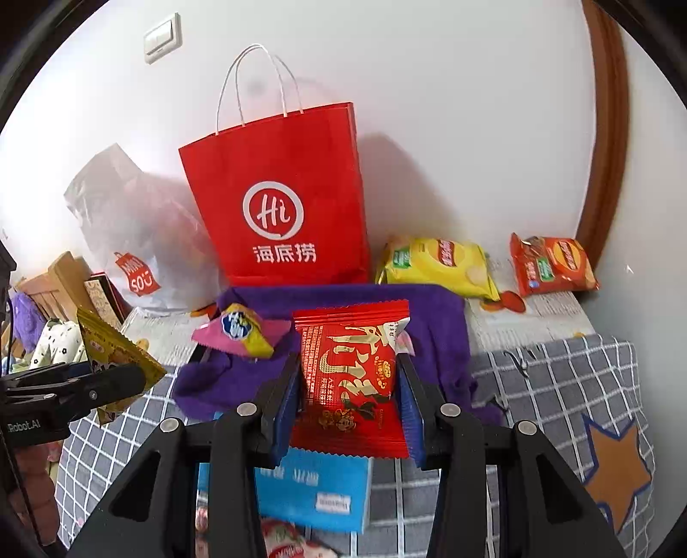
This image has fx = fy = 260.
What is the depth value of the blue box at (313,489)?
161 millimetres
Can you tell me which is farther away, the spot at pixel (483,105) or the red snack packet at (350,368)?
the spot at pixel (483,105)
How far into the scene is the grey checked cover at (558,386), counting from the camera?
239 millimetres
